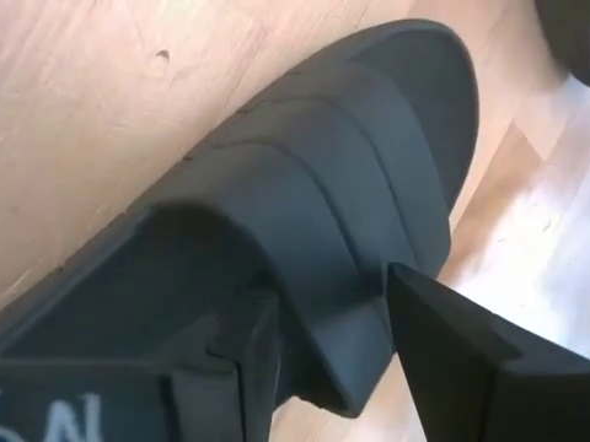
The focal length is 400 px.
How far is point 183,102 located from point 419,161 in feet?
0.25

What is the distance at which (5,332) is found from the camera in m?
0.11

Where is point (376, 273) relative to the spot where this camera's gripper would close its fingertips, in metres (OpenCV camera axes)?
(0.014, -0.004, 0.003)

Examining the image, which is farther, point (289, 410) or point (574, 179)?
point (574, 179)

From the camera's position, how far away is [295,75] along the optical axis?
0.422 ft

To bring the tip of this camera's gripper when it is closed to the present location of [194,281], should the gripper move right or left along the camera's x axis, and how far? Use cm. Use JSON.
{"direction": "left", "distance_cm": 4.2}

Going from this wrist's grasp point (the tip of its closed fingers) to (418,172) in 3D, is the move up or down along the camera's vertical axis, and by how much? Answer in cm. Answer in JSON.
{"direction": "up", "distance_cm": 3.3}

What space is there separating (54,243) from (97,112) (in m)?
0.04

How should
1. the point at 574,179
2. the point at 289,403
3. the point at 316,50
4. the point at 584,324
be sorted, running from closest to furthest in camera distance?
1. the point at 316,50
2. the point at 289,403
3. the point at 574,179
4. the point at 584,324

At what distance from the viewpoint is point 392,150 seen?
114mm

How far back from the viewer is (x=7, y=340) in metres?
0.10

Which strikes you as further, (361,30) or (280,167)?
(361,30)

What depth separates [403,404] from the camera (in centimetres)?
22.4

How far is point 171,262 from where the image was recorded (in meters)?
0.12

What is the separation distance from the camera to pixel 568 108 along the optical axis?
242mm

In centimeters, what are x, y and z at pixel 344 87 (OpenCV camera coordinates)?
(1.4, -3.8, 11.4)

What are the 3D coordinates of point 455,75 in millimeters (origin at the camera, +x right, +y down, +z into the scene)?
(68, -62, 169)

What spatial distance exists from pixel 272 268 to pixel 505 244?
0.20m

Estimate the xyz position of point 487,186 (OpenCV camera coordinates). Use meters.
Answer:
(0.105, -0.019, 0.218)

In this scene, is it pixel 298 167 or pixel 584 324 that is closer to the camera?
pixel 298 167

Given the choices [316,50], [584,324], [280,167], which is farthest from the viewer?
[584,324]

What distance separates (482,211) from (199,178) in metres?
0.17

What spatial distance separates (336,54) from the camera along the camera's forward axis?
0.14 meters

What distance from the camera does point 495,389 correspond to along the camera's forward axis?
2.41 inches

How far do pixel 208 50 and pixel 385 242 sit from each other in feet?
0.27

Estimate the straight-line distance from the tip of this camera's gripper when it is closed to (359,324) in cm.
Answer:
1.4

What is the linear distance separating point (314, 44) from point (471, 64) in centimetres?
7.7
